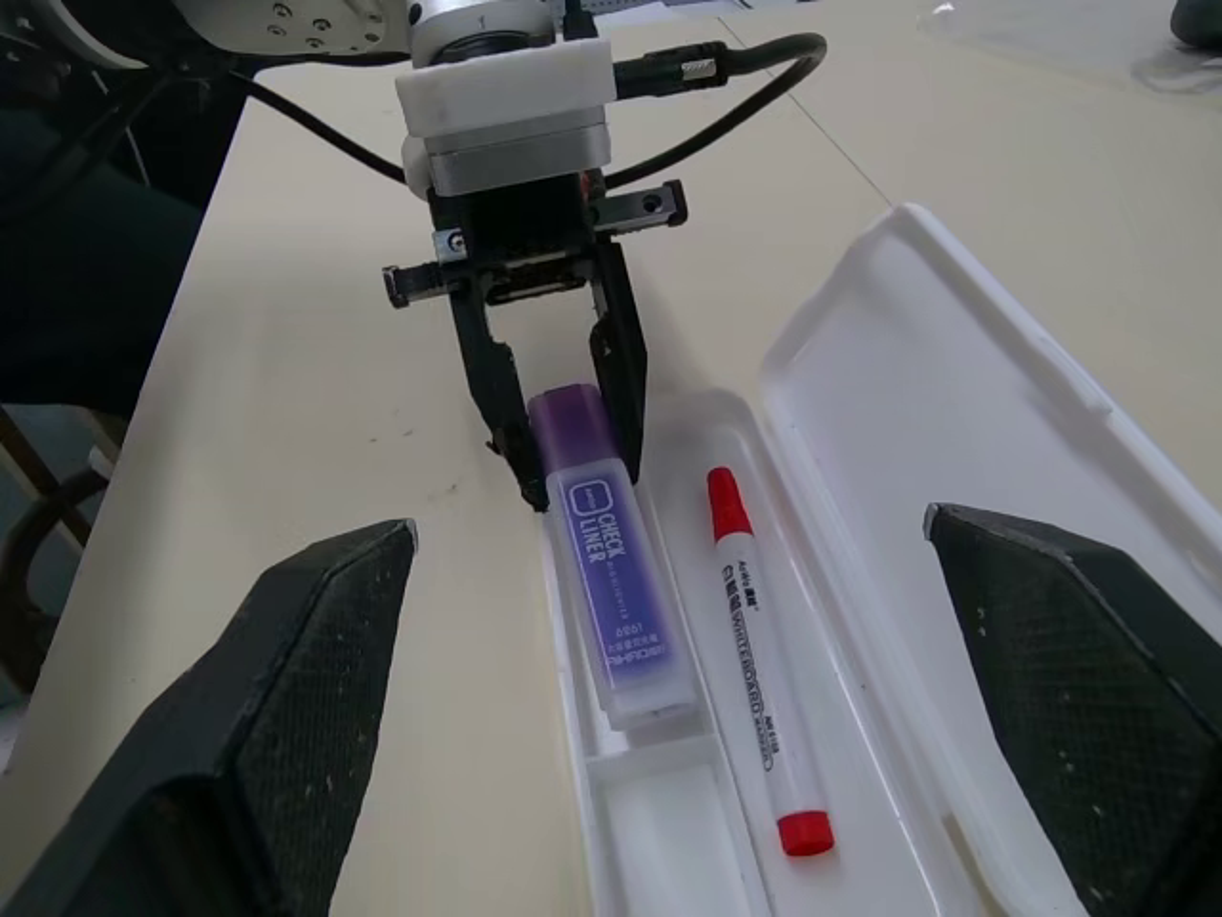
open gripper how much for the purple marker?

27 millimetres

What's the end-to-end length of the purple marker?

107 millimetres

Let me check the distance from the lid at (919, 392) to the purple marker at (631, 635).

112 millimetres

